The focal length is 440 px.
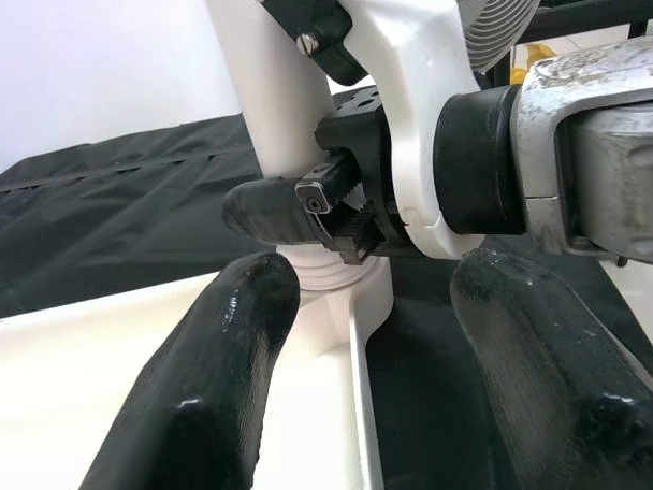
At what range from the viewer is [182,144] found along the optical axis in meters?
0.495

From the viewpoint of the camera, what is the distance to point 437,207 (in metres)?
0.132

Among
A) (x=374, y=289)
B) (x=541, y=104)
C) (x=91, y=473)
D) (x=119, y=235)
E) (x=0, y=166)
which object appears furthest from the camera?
(x=0, y=166)

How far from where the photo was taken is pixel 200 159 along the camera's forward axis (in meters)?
0.448

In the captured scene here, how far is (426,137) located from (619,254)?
59mm

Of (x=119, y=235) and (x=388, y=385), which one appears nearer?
(x=388, y=385)

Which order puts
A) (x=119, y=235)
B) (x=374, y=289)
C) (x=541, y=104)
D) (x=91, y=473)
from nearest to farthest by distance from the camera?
(x=91, y=473) < (x=541, y=104) < (x=374, y=289) < (x=119, y=235)

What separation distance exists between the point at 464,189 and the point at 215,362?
9.1 centimetres

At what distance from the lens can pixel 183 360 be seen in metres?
0.062

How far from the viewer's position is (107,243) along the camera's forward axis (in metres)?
0.345

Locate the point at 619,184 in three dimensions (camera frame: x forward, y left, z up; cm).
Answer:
(9.8, -6.7, 1.4)

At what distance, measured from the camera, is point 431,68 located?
12.5cm

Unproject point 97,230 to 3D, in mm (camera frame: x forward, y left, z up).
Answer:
(365, 192, 12)

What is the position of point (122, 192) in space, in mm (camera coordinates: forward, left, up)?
(418, 195, 50)

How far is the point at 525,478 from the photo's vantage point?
0.069 m

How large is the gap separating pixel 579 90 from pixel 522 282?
0.056 m

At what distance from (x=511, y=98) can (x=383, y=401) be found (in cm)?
12.1

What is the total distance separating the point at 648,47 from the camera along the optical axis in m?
0.099

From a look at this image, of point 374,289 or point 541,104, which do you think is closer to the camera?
point 541,104

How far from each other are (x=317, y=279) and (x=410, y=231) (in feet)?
0.235

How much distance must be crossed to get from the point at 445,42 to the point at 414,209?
5.1cm

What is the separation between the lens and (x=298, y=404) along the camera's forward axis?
0.615ft

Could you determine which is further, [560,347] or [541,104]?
[541,104]
